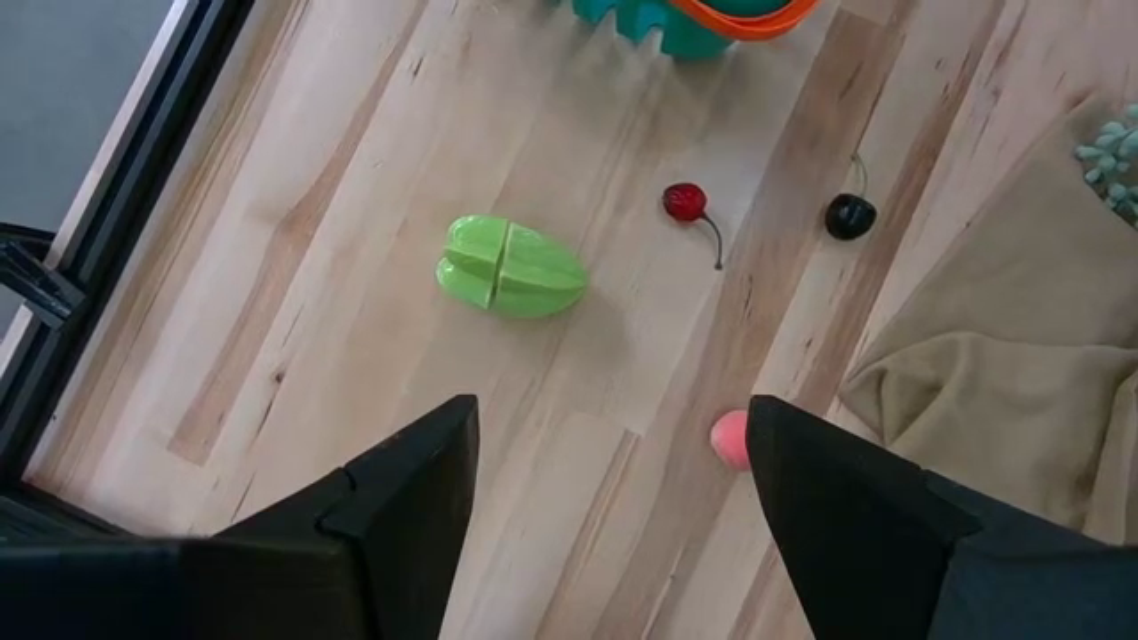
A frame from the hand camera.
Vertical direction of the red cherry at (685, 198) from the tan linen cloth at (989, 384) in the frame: up
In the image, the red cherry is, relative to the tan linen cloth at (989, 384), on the left.
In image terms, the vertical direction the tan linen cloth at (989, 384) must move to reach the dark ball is up.
